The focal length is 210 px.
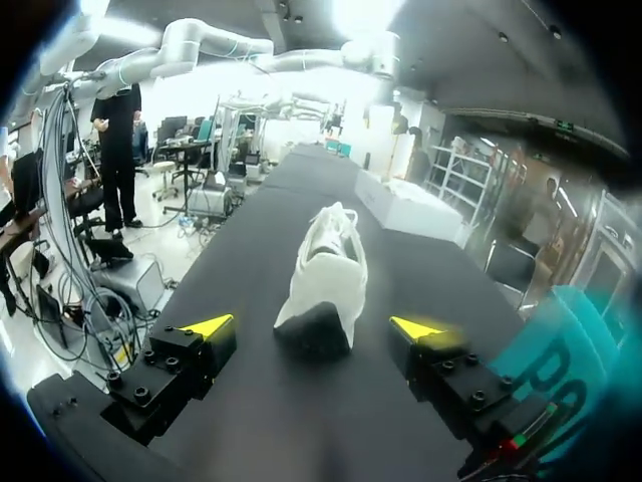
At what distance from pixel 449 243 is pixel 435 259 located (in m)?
0.197

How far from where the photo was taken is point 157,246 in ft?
4.833

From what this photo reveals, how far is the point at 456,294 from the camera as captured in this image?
1.157 feet

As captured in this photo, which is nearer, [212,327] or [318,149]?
[212,327]

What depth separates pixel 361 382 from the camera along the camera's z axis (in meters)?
0.185

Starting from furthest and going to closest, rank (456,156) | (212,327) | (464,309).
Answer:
1. (456,156)
2. (464,309)
3. (212,327)

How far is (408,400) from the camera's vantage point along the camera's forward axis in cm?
16.4

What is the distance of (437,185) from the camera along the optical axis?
409.5 cm

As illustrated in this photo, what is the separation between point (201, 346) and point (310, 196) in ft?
2.213

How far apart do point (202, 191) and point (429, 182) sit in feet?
15.658

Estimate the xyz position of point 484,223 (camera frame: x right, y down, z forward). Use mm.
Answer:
(2835, -336, 2680)

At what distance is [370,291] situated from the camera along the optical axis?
32.6cm

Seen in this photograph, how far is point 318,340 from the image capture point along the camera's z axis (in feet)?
0.652

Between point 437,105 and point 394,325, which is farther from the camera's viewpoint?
point 437,105

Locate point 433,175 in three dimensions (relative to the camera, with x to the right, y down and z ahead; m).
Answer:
(2.842, -1.619, 4.259)

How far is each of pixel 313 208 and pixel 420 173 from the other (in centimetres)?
484.9

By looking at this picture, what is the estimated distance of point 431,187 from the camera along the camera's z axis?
4.312 meters

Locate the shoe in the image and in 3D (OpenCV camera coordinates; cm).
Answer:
[326,265], at (1.0, 1.8, 17.7)
